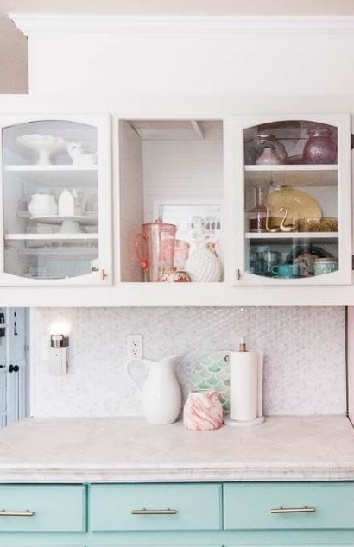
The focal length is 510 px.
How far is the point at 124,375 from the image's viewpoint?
2244mm

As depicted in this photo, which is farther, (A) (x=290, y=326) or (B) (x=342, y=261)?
(A) (x=290, y=326)

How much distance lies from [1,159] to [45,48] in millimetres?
603

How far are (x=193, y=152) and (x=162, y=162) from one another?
137 millimetres

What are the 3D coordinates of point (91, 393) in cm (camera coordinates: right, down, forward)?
(-38, 54, 224)

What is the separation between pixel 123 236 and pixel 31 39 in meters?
1.00

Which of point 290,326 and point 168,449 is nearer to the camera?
point 168,449

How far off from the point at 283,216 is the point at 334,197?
0.66 ft

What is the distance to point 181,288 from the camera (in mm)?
1929

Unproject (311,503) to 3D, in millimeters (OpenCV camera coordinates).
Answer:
(422, 724, 1515)

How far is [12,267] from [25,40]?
3.76 ft

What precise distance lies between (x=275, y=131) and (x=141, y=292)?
0.79 meters

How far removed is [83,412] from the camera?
7.34 feet

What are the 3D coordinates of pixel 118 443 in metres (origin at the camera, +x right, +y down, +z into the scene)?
(-0.21, 0.61, 1.79)

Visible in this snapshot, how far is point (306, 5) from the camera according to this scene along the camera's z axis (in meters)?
2.13

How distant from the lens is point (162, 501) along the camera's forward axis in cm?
155

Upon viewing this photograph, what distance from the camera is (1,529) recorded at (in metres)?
1.58

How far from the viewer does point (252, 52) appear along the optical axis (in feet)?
7.42

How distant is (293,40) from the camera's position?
2.25 m

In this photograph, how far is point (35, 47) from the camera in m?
2.32

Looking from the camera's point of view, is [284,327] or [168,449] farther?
[284,327]
